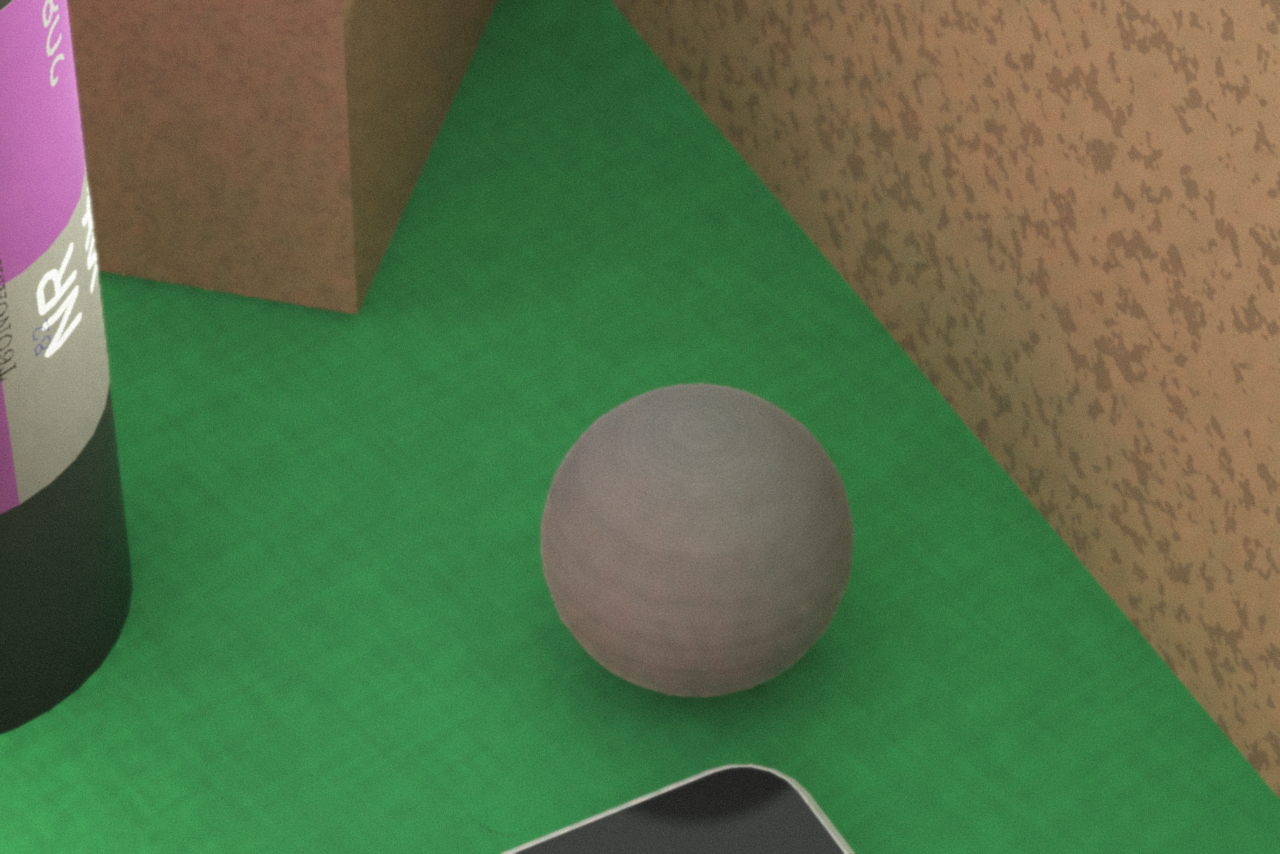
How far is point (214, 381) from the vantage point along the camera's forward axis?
0.540 m

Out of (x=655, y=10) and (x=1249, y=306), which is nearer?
(x=1249, y=306)

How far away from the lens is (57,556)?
47.5 centimetres

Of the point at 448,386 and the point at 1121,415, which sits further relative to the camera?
the point at 448,386

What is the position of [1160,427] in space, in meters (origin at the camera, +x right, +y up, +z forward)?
(0.070, 0.000, 0.481)

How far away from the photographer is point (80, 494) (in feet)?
1.556

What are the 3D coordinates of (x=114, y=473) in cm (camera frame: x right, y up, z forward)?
(-7.2, -0.6, 48.7)

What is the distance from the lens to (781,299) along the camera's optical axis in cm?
55.6

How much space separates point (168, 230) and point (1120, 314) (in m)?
0.154

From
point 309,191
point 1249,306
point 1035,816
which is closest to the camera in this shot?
point 1249,306

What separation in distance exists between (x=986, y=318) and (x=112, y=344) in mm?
134

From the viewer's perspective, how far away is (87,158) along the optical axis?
542mm

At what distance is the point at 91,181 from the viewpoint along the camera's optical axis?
54.5cm

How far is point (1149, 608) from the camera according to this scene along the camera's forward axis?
50.0cm

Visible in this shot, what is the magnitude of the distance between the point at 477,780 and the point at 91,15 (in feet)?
0.425

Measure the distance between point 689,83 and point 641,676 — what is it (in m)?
0.147

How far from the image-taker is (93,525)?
481 millimetres

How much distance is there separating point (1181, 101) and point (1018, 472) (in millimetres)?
90

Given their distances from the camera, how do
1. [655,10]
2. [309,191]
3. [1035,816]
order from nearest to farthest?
[1035,816], [309,191], [655,10]

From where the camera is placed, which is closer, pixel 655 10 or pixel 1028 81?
pixel 1028 81

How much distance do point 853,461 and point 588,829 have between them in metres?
0.088

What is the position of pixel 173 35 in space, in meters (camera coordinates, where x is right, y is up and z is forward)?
(-0.068, 0.057, 0.521)

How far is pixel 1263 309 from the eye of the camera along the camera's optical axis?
17.60 inches
